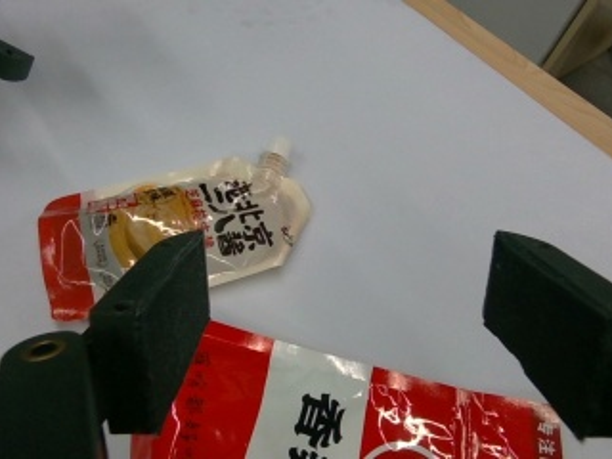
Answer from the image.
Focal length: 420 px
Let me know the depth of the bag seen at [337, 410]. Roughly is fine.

0.22 metres

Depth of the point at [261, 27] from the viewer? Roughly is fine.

0.40 metres

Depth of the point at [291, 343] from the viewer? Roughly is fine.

0.24 metres

